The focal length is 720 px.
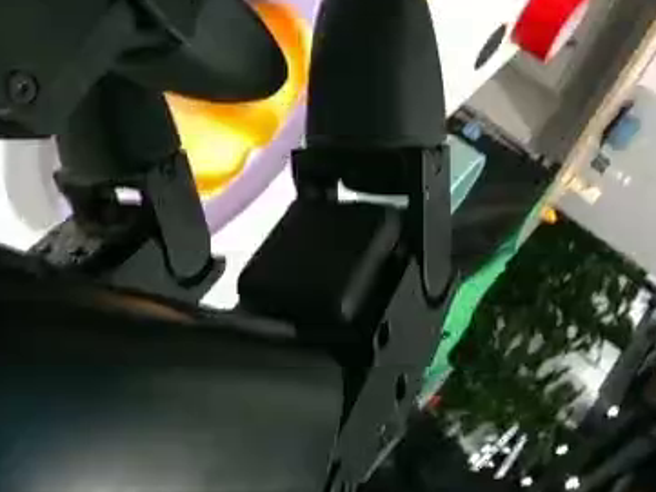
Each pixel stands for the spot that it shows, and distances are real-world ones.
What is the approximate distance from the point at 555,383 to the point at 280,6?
15.254ft

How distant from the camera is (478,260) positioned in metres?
1.16

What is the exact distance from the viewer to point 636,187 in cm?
244.1

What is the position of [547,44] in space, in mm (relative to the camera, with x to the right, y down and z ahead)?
(246, -226, 773)

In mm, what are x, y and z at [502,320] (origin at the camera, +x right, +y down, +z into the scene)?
(1074, 456, 4384)

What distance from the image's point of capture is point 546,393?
4.58 metres

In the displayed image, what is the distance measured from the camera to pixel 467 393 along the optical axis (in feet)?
14.83

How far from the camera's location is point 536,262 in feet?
13.83

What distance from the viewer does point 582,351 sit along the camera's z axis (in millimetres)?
4508

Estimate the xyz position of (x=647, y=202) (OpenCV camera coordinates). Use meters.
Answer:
(1.127, -0.154, 2.458)

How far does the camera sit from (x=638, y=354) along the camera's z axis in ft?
16.00

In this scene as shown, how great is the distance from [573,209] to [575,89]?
1.999 feet

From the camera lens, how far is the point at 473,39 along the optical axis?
2.203 ft

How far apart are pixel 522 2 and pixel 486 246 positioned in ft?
1.69

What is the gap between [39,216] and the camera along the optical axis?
0.31 metres
